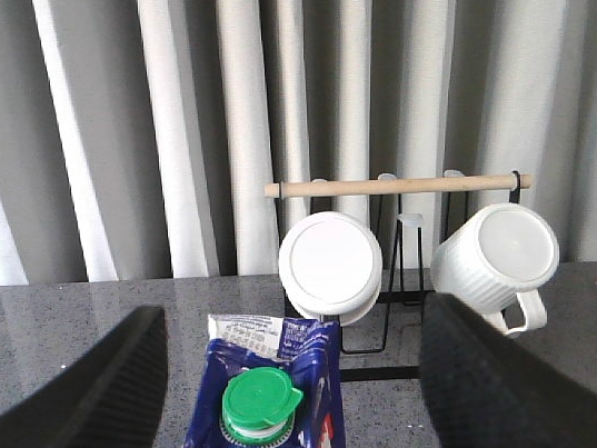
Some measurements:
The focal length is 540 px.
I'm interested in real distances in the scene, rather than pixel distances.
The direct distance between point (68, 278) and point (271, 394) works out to 22.4in.
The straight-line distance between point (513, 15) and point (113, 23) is 16.8in.
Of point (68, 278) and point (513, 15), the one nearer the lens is point (513, 15).
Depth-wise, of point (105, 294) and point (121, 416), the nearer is point (121, 416).
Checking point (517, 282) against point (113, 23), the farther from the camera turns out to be point (113, 23).
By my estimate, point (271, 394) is 9.1in from the camera.
